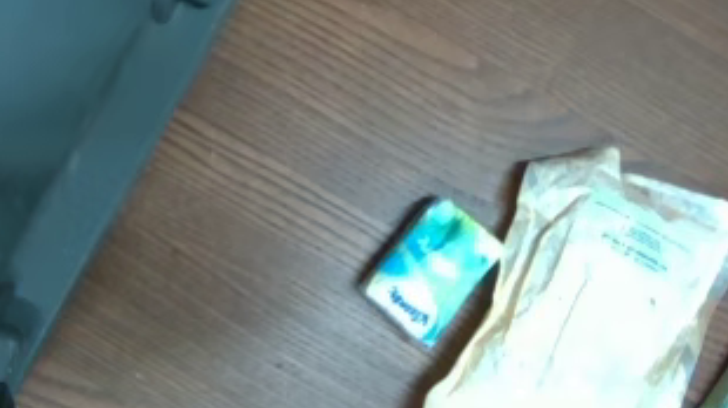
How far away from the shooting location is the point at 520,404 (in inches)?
17.53

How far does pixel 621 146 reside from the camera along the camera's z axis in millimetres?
495

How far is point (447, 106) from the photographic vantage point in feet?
1.575

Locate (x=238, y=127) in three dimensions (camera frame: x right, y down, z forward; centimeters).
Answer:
(-7.6, -4.7, 46.1)

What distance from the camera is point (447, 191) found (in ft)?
1.566

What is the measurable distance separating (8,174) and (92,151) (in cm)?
26.5

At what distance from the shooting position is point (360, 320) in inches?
18.33

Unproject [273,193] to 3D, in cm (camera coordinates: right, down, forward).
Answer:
(-5.4, -0.7, 46.2)

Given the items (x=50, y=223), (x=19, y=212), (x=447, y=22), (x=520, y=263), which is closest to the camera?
(x=50, y=223)

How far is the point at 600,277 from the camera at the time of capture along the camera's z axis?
1.468 feet

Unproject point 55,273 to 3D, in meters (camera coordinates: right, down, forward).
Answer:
(-0.073, 0.016, 0.181)

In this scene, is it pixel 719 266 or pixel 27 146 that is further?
pixel 719 266

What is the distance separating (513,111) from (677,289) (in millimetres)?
146

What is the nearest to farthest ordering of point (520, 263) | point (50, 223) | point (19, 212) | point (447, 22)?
point (50, 223) < point (19, 212) < point (520, 263) < point (447, 22)

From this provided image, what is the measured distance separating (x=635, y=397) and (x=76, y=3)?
394mm

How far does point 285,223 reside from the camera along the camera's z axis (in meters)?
0.462

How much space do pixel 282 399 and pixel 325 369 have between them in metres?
0.030

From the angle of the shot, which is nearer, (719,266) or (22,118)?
(22,118)

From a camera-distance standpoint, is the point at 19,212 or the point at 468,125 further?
the point at 468,125

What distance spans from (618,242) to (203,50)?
0.327 m

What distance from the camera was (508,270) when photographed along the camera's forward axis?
455mm

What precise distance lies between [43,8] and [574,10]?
1.079 feet

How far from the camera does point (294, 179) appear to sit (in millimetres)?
464
